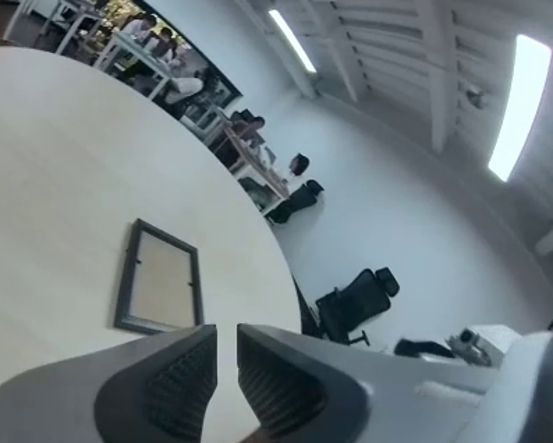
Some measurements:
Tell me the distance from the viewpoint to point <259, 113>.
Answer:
383.9 cm
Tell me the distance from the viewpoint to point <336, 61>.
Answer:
239.0 cm
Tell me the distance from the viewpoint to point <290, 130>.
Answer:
339.1 cm
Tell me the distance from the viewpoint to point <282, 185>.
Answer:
214.3 cm
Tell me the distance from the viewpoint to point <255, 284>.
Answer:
41.0 cm
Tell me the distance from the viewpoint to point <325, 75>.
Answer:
330.1 cm
